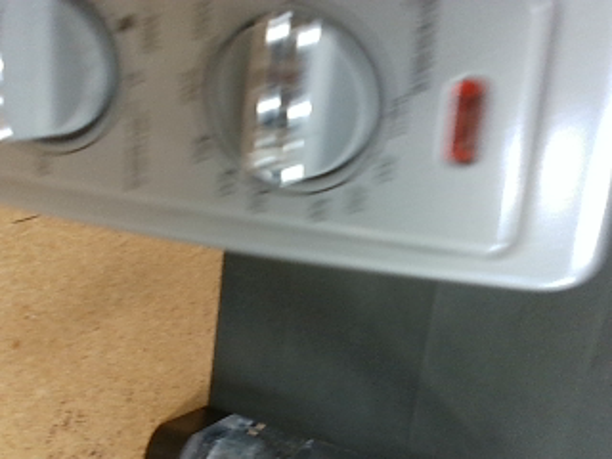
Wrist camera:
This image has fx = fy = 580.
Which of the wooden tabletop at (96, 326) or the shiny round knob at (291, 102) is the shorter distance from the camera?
The nearer one is the shiny round knob.
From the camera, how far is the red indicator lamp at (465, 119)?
It's 13.1 cm away.
